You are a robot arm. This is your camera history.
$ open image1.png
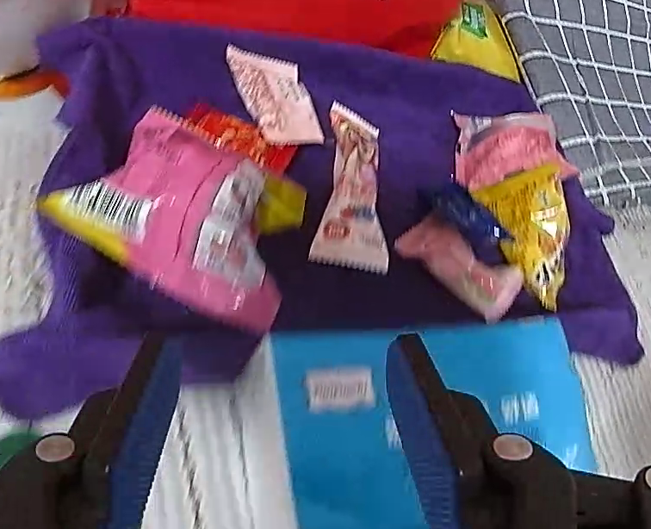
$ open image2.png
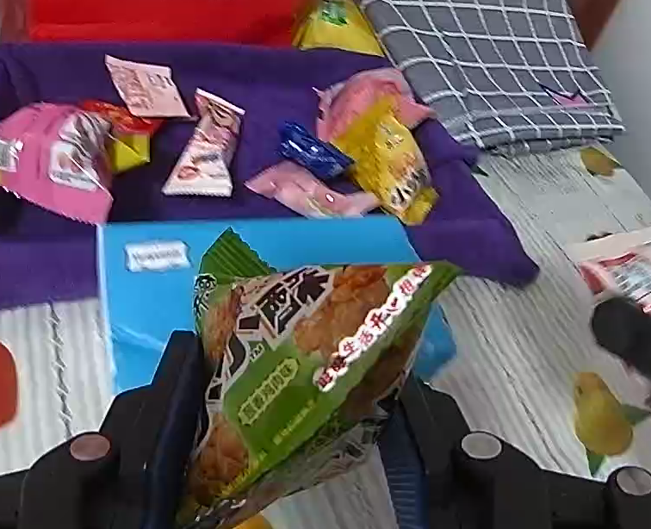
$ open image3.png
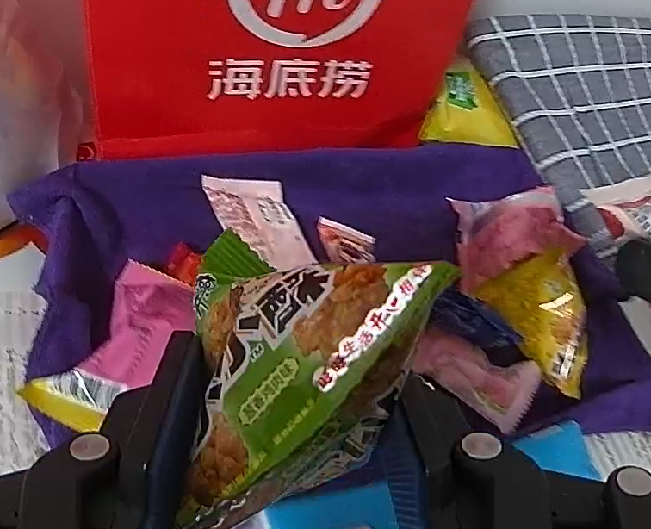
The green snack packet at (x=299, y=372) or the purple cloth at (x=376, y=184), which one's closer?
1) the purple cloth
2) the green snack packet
2
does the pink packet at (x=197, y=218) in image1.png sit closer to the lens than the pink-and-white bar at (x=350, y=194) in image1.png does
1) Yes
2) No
1
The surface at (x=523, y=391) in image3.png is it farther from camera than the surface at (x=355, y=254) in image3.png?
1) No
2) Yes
1
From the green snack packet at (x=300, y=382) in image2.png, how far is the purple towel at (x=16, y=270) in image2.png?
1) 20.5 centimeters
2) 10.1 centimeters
1
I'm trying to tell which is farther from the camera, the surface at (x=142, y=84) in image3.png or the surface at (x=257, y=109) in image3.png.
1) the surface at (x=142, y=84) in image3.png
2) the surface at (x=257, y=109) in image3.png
2
